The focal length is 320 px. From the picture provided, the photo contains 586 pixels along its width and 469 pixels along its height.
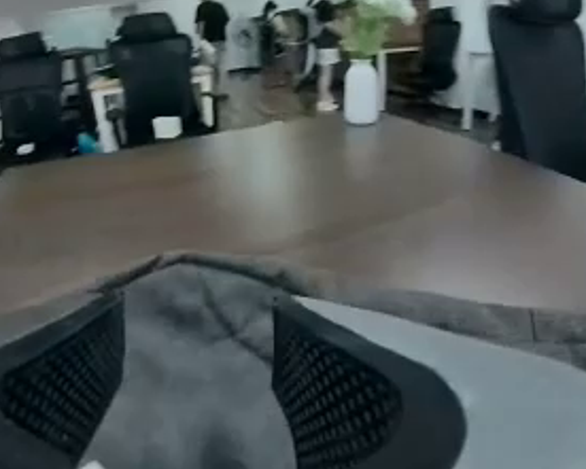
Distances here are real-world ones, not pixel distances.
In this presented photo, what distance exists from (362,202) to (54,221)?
0.358m

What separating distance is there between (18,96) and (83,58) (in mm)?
568

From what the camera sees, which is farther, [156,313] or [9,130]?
[9,130]

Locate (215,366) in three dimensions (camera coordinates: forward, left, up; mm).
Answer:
(199, 44, -83)

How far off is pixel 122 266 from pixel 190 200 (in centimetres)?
13.2

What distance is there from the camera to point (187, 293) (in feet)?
0.789

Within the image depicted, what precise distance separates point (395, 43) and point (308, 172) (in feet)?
12.773

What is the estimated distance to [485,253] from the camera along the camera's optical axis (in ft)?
0.956

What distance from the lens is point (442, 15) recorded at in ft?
9.169

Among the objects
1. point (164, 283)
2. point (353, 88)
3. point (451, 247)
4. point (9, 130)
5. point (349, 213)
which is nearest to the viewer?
point (164, 283)

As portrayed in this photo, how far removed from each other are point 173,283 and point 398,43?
4143 millimetres

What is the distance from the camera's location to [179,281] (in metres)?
0.248

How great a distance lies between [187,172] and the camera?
437mm

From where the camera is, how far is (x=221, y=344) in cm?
21.2

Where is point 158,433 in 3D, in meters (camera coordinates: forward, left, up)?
(0.158, 0.064, -0.110)

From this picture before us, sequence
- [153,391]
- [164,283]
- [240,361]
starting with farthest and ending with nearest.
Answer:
[164,283] > [240,361] > [153,391]

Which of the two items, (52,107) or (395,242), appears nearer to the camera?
(395,242)

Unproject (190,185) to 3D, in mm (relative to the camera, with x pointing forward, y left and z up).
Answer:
(405, 133, 61)

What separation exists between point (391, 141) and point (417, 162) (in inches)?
3.87

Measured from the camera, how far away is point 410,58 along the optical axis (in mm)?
3292

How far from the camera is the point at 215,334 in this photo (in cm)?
21.9

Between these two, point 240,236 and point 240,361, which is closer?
point 240,361

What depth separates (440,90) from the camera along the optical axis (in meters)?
3.041
